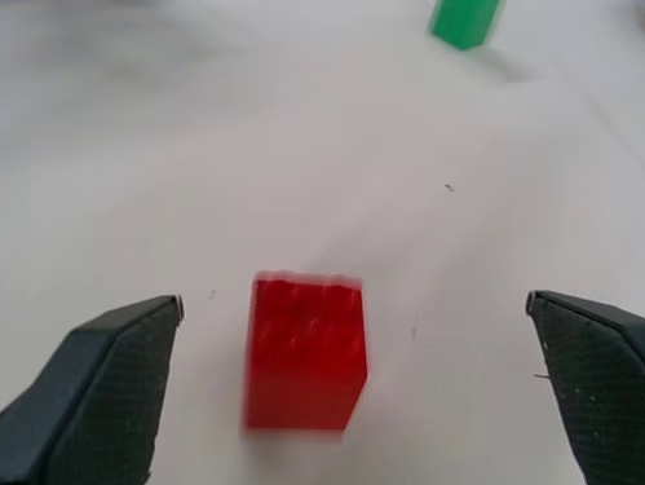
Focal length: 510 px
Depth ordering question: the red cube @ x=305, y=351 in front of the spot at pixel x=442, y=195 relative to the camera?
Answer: Yes
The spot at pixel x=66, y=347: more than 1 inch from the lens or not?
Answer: Yes
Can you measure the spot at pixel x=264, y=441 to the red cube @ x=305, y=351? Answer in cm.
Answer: 3.8 centimeters
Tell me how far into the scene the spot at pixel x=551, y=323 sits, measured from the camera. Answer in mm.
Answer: 96 millimeters
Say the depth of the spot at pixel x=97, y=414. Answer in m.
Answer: 0.065 meters
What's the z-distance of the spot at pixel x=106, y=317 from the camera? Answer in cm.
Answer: 8.4 centimeters
